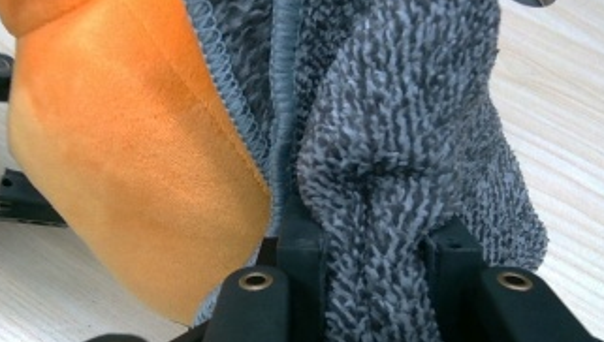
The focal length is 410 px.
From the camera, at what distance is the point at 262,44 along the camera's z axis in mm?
81

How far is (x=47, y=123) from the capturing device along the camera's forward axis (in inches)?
3.82

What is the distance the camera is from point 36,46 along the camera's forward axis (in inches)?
3.46

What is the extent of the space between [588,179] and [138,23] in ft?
0.798

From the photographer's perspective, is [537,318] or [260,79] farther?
[260,79]

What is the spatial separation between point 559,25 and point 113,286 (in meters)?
0.331

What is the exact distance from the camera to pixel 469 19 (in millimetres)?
72

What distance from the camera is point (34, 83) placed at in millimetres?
88

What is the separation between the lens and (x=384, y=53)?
72mm

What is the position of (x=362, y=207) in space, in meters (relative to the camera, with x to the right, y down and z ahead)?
(0.012, 0.007, 0.078)

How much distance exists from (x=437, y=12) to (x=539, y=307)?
52mm

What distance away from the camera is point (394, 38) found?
72 mm

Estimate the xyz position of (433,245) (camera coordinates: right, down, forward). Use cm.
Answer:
(2.4, 1.4, 7.4)

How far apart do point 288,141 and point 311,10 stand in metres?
0.025

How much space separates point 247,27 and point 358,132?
2.9cm

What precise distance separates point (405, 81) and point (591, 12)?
1.056 feet

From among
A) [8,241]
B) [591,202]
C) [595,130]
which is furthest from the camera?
[595,130]

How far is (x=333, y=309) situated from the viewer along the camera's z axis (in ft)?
0.244

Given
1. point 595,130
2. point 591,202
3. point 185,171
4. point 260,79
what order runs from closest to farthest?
point 260,79
point 185,171
point 591,202
point 595,130

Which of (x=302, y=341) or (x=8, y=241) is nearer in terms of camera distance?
(x=302, y=341)

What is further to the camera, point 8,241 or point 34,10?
point 8,241

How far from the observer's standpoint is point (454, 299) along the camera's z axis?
7.3 centimetres

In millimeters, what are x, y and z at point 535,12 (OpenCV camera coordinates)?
(172, -117, 295)
